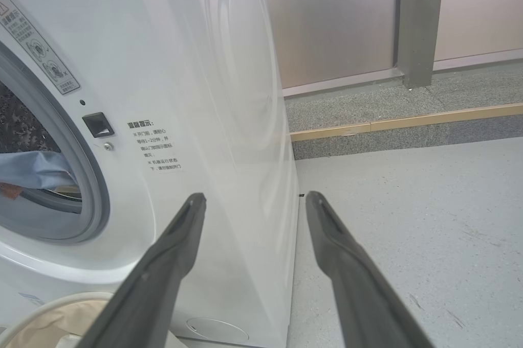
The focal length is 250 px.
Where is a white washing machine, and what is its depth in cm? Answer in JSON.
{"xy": [226, 108], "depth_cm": 26.2}
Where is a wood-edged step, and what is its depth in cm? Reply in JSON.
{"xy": [441, 115], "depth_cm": 79.4}
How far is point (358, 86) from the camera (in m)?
1.05
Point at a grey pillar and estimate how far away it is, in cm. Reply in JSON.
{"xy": [418, 26], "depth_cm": 87.3}
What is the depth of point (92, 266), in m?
0.40
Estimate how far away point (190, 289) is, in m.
0.34
